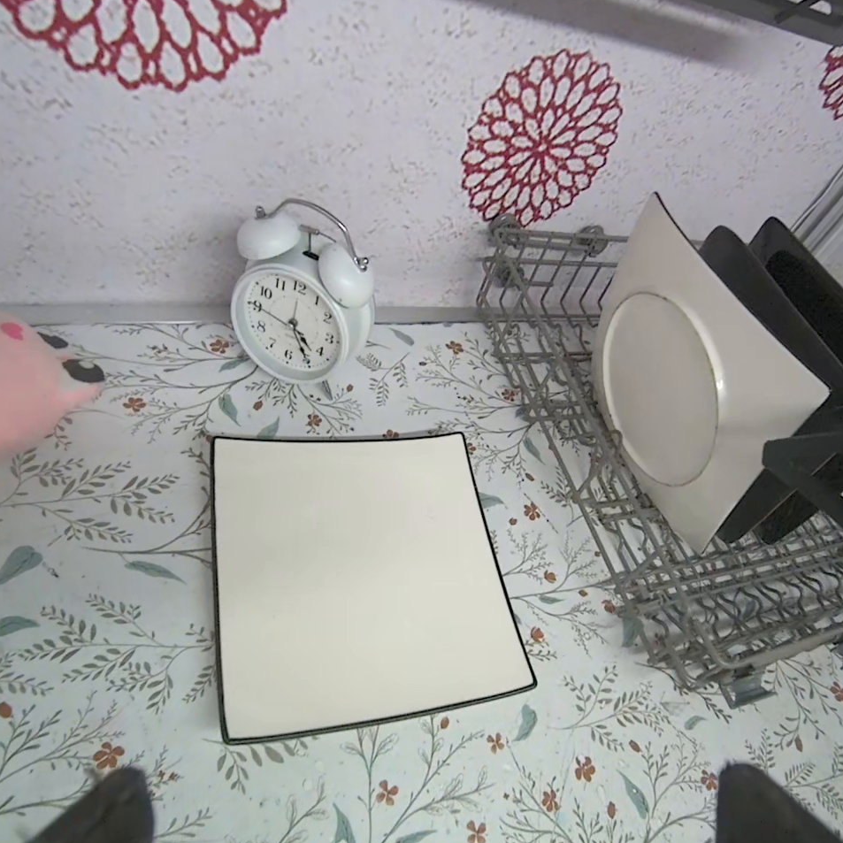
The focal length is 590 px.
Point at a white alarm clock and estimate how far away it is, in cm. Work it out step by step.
Pixel: (306, 282)
Opposite edges: (233, 291), (371, 291)
Apparent size = 371 - 233 = 138 px
Actual size ≈ 11.6 cm
Distance from the camera = focal length · actual size / apparent size = 590 · 11.6 / 138 = 49.6 cm
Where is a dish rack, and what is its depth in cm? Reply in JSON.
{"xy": [724, 610], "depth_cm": 54.2}
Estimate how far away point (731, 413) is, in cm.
43.2
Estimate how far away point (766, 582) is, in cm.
57.7
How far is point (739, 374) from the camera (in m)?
0.42
